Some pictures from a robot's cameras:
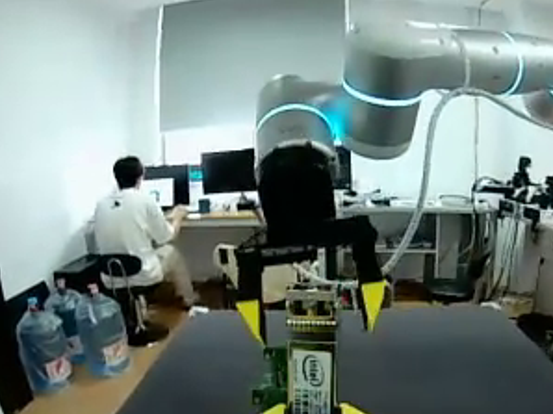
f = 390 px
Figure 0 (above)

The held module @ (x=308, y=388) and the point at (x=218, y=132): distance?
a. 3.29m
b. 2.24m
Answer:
a
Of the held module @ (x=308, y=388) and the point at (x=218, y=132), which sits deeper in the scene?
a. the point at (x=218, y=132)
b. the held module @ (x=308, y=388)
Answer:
a
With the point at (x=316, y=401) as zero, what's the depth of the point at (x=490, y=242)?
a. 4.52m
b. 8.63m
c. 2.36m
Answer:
c
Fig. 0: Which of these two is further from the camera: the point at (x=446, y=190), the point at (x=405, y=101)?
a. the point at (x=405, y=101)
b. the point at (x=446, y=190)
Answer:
b
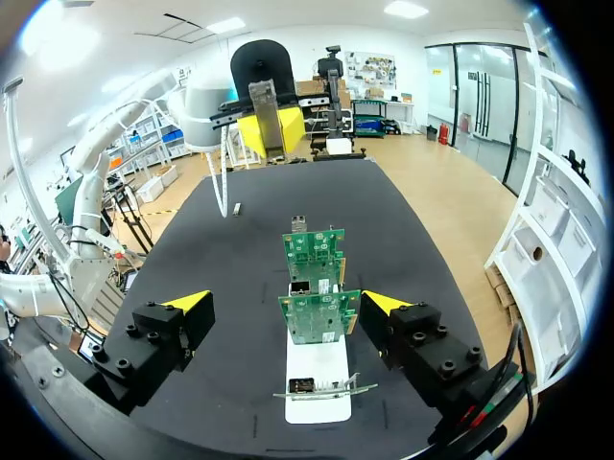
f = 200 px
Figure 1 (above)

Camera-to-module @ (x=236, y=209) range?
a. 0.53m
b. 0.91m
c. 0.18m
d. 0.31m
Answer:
a
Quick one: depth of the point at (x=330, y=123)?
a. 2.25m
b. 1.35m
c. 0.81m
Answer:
a
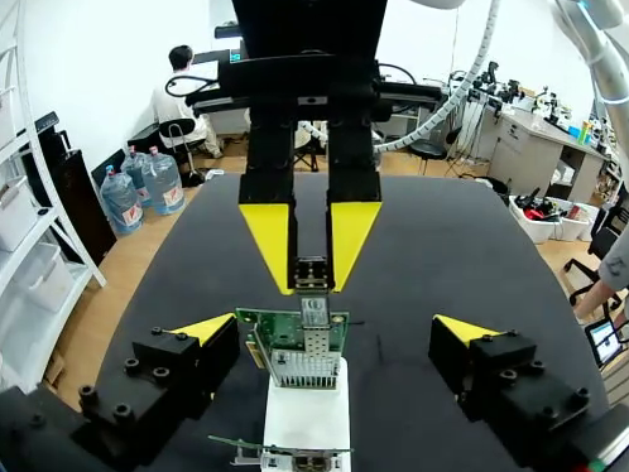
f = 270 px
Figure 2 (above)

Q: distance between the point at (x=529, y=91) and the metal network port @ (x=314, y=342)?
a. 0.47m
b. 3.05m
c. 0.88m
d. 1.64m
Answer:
b
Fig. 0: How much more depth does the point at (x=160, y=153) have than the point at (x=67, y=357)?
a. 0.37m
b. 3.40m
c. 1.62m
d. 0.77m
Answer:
c
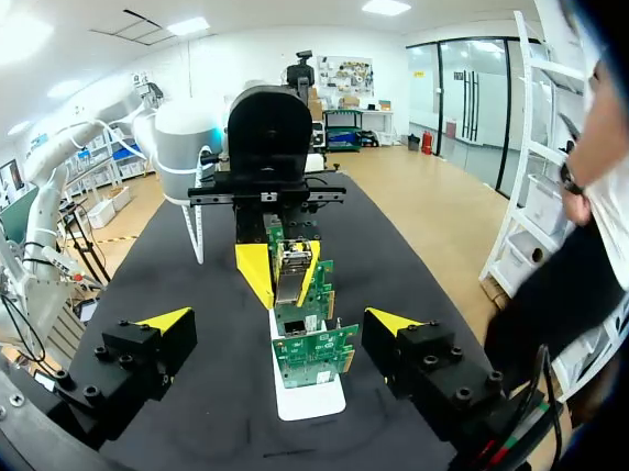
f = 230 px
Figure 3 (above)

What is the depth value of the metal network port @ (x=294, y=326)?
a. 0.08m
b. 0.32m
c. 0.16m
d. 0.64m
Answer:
c
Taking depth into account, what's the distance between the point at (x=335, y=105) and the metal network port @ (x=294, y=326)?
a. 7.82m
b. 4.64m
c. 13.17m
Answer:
b
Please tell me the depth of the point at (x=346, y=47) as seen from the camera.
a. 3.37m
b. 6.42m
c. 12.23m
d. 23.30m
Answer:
a
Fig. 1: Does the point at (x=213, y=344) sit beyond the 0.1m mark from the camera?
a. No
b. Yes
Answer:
b
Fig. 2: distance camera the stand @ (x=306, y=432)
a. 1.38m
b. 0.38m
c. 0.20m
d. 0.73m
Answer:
c
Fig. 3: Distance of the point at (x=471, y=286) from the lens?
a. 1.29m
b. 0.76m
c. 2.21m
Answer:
a
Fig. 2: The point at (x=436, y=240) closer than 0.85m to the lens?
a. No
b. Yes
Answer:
b
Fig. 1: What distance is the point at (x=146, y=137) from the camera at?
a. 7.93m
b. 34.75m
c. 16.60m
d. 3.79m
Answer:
d
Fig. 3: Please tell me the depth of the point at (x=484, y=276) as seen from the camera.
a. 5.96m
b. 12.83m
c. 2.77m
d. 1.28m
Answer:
d
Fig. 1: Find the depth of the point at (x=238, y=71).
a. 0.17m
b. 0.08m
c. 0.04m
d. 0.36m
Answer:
a
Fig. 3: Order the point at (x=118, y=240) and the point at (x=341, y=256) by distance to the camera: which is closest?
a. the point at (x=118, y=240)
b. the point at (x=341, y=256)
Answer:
b
